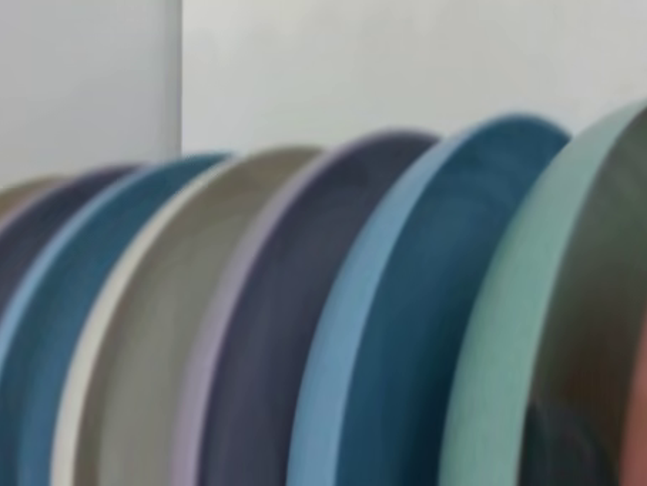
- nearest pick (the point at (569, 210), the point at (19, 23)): The point at (569, 210).
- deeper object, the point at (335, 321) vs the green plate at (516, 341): The point at (335, 321).
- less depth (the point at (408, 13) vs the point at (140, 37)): The point at (408, 13).
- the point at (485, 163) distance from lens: 248 mm.
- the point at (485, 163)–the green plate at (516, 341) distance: 87 mm.
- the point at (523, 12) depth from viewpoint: 368 mm.
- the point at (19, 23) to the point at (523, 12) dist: 244 mm.
